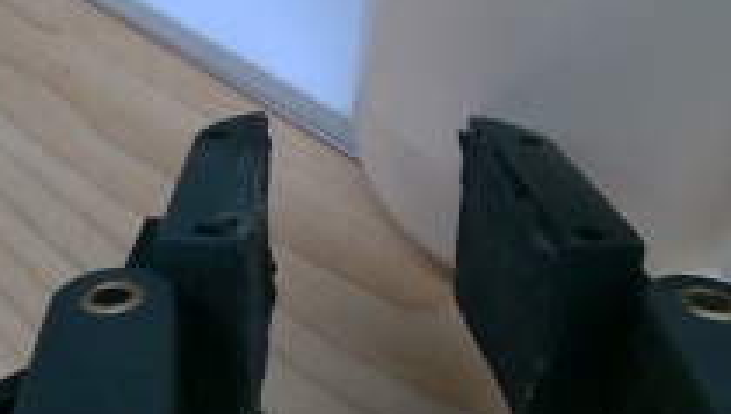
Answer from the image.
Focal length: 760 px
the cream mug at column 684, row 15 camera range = 79 millimetres
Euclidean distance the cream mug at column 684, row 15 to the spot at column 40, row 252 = 137 millimetres
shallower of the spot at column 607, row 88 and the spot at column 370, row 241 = the spot at column 607, row 88
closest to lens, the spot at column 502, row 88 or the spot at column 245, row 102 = the spot at column 502, row 88
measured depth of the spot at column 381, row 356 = 153 millimetres
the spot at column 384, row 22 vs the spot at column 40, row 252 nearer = the spot at column 384, row 22
